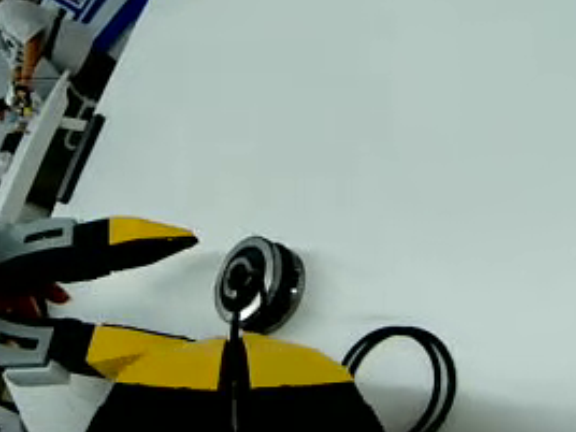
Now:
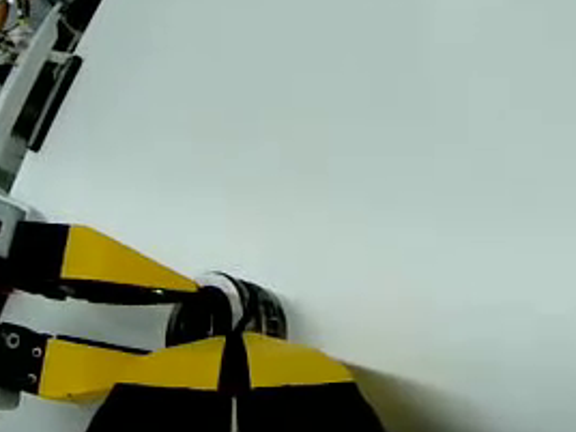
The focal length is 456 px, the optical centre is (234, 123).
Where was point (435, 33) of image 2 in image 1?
[391, 51]
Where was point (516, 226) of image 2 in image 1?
[448, 159]
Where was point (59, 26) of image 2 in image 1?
[68, 94]
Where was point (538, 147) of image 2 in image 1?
[458, 109]
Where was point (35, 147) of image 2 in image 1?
[65, 197]
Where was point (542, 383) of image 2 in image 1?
[478, 249]
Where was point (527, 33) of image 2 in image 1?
[450, 40]
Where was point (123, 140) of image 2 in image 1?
[157, 172]
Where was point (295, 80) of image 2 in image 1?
[297, 100]
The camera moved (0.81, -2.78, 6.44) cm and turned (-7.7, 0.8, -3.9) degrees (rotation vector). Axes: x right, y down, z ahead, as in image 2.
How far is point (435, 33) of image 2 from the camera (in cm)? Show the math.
Match in image 1: (391, 51)
Lens distortion: too large to triangulate
Estimated depth: about 14.5 cm
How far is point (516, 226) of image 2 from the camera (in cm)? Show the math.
Match in image 1: (448, 159)
Lens distortion: too large to triangulate
Estimated depth: about 9.4 cm
